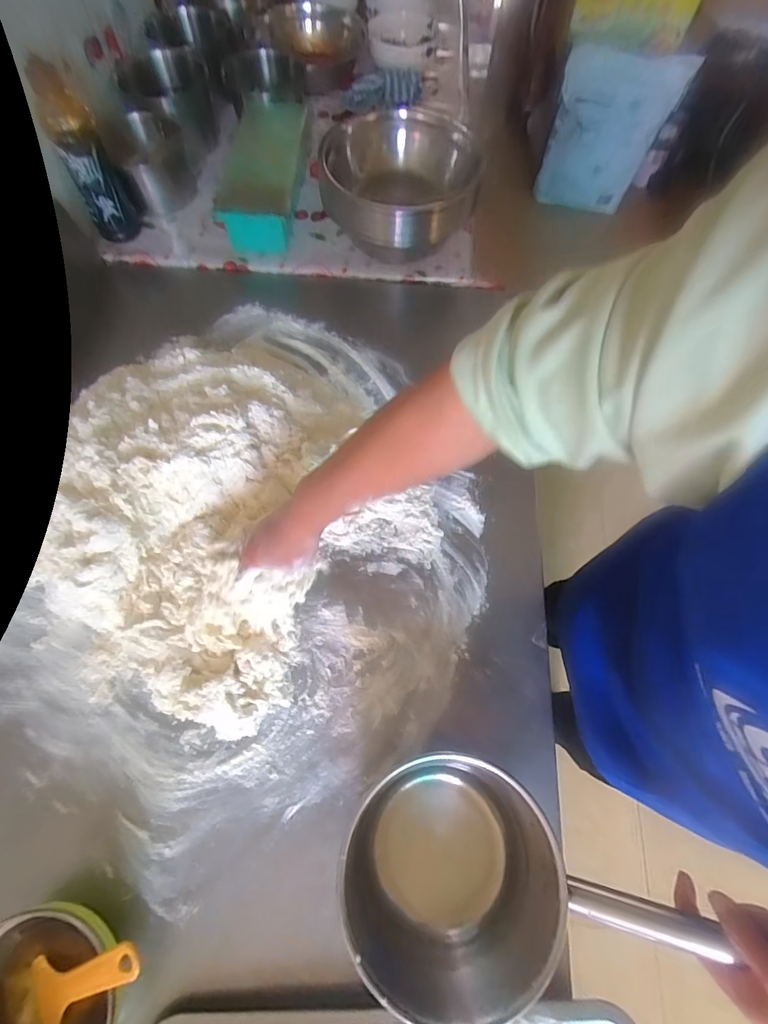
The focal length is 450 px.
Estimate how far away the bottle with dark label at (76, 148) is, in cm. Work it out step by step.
Endpoints: (32, 53), (130, 240)
Real span: about 31.6 cm
Span in pixels = sqrt((130 - 32)^2 + (240 - 53)^2) = 211 px
Distance = focal length * real span / span in pixels = 450 * 31.6 / 211 = 67.4 cm
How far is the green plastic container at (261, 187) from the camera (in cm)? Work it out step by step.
Endpoints: (278, 102), (243, 254)
Real span: about 26.4 cm
Span in pixels = sqrt((278 - 243)^2 + (254 - 102)^2) = 156 px
Distance = focal length * real span / span in pixels = 450 * 26.4 / 156 = 76.2 cm
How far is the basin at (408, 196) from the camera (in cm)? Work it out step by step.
Endpoints: (318, 181), (480, 181)
Real span: about 25.7 cm
Span in pixels = 480 - 318 = 162 px
Distance = focal length * real span / span in pixels = 450 * 25.7 / 162 = 71.4 cm
